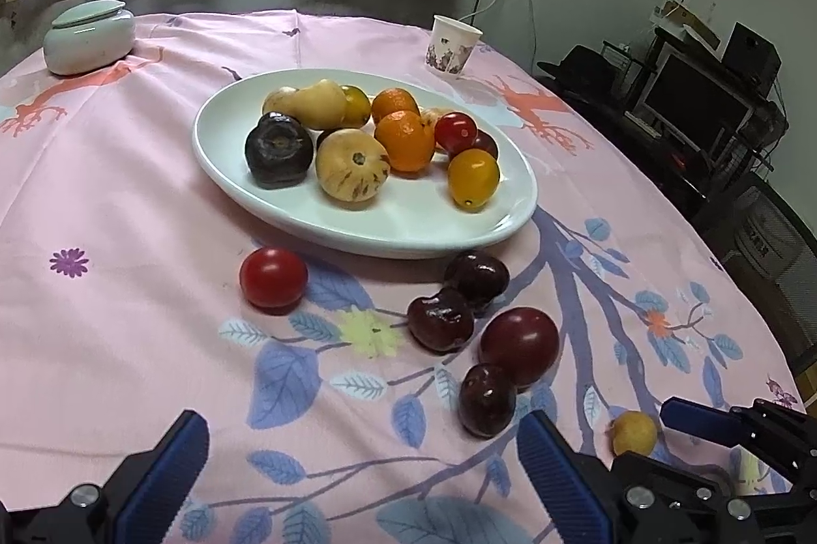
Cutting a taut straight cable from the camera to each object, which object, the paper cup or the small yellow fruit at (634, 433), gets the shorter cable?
the small yellow fruit
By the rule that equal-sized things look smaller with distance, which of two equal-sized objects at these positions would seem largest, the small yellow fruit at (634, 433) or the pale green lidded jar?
the small yellow fruit
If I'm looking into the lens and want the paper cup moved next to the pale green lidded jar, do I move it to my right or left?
right
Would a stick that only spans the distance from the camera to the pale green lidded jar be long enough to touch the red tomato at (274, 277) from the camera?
yes
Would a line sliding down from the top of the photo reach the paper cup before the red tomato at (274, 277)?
yes
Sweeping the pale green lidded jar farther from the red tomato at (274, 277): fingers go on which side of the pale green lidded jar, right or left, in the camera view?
right
